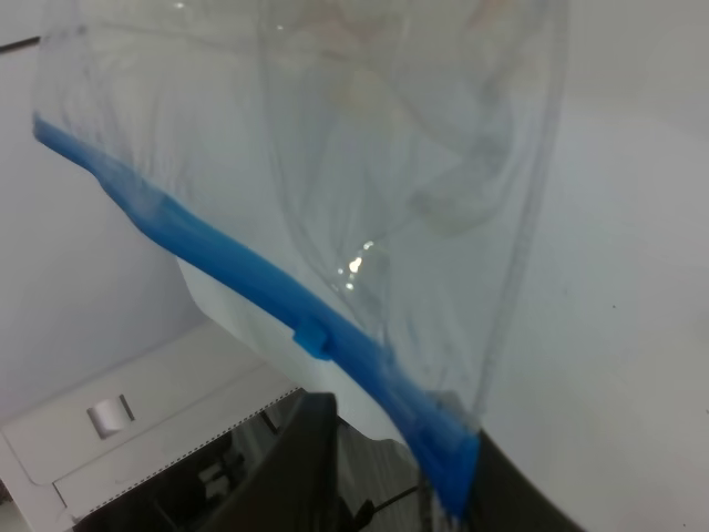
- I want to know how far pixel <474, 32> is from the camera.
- From the lens, pixel <474, 32> is about 236 millimetres away.
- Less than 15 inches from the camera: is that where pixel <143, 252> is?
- no
